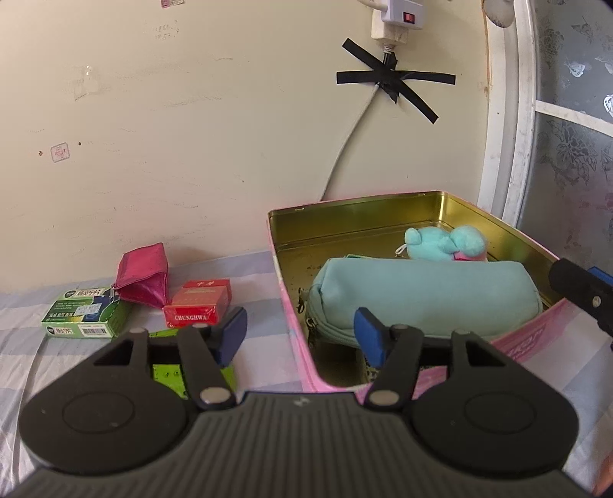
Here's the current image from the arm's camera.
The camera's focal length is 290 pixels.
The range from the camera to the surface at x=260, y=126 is 37.0 cm.
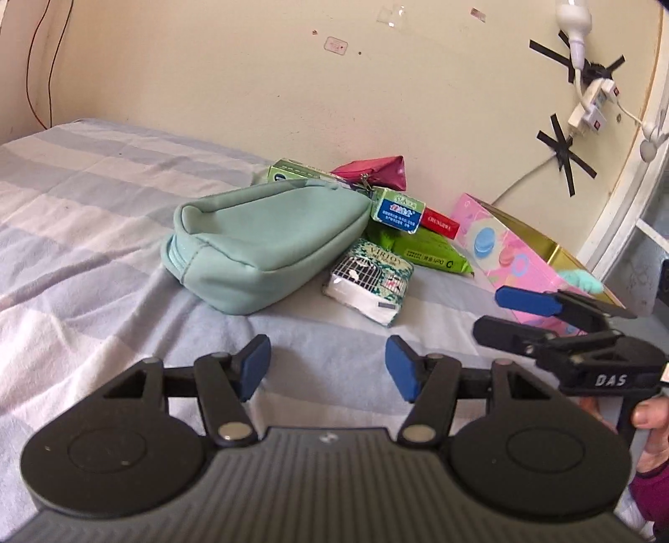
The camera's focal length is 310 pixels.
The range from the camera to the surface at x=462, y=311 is 28.0 cm.
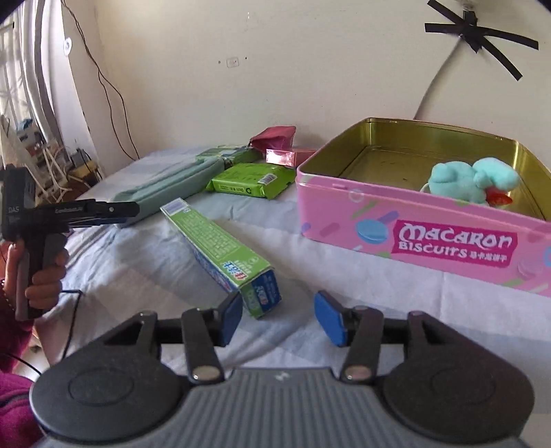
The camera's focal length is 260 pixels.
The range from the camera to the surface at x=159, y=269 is 26.9 cm.
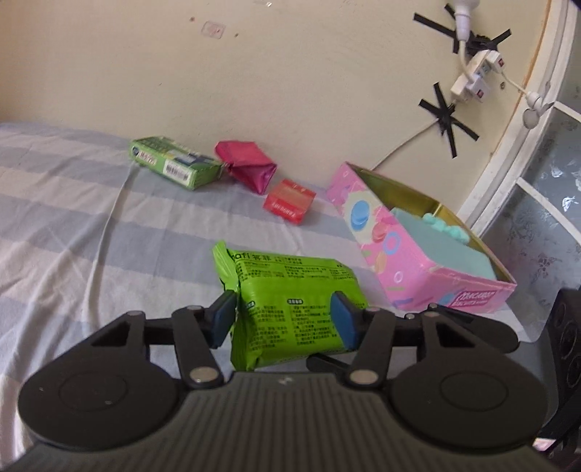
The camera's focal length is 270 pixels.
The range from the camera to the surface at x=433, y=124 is 50.6 cm.
